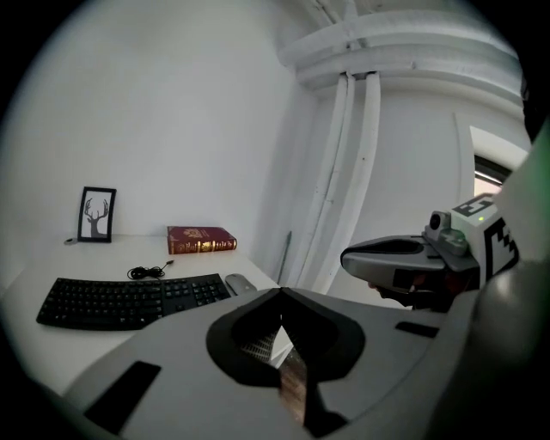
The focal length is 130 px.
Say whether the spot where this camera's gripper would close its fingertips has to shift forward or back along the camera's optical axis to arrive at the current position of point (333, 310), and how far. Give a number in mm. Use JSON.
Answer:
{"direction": "back", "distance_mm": 47}

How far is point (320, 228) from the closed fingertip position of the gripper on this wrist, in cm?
58.7

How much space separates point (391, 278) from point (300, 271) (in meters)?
0.691

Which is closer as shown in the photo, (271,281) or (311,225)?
(271,281)

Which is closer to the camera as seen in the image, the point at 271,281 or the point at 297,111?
the point at 271,281

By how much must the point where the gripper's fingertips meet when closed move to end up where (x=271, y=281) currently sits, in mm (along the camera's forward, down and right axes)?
(298, 147, -20)

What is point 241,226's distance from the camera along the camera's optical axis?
2.501 ft

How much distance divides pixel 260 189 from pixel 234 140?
0.317m

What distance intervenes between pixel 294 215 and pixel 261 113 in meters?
0.746

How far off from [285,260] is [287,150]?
869mm

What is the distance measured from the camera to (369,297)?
56.6 centimetres

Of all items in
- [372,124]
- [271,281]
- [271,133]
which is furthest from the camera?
[271,133]

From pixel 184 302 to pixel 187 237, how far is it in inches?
11.52

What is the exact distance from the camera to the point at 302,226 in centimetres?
97.3

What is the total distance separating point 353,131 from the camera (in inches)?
21.30

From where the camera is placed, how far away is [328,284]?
0.613 m

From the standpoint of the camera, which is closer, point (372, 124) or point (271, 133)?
point (372, 124)

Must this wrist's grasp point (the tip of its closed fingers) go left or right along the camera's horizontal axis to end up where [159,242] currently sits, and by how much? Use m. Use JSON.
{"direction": "left", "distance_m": 0.477}

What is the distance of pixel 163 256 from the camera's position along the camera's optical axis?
349 mm

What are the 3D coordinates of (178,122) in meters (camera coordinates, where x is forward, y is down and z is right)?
(0.387, -0.415, -0.407)

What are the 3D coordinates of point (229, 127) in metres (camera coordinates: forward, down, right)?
(0.543, -0.467, -0.228)

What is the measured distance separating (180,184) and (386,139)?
1.104m

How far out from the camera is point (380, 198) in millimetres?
590

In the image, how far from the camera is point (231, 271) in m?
0.405

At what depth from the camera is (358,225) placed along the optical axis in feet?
2.195

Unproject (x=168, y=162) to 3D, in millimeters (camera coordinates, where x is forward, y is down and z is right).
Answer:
(423, -244, -444)

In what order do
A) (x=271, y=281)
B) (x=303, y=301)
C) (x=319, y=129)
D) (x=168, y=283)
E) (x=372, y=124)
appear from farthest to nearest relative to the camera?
(x=319, y=129)
(x=372, y=124)
(x=271, y=281)
(x=168, y=283)
(x=303, y=301)
